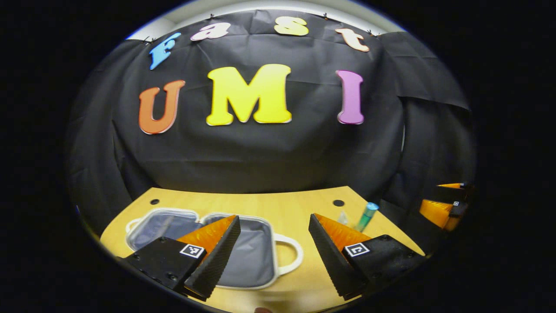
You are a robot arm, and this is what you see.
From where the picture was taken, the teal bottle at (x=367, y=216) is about 306 mm away.
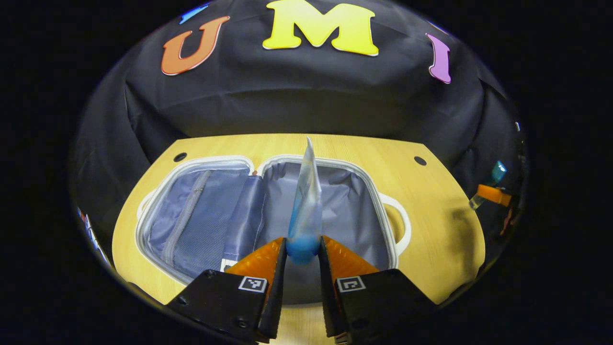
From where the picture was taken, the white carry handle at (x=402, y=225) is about 268 mm away.
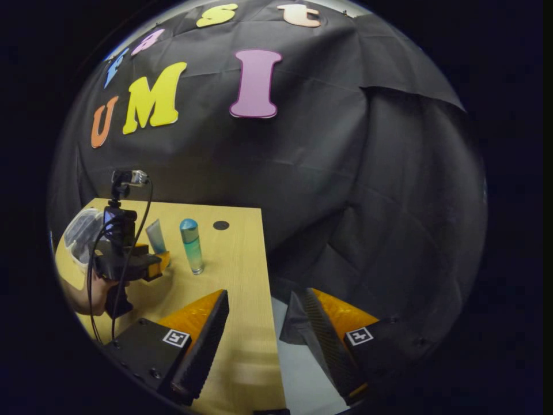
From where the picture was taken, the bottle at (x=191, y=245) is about 341 mm away.
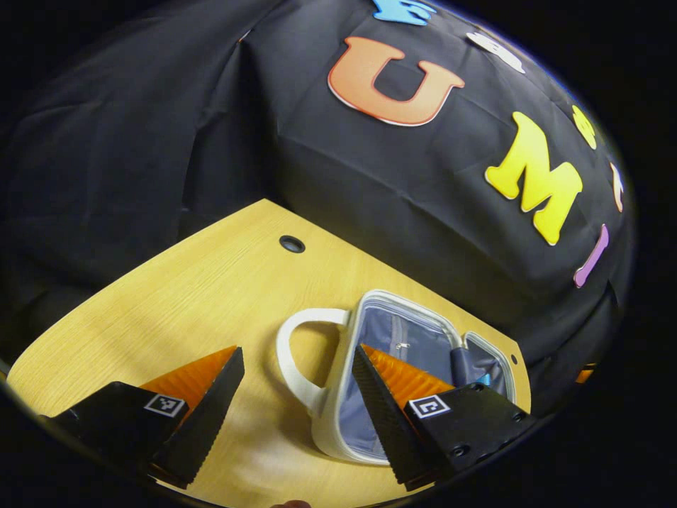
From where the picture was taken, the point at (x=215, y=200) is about 528 mm away.
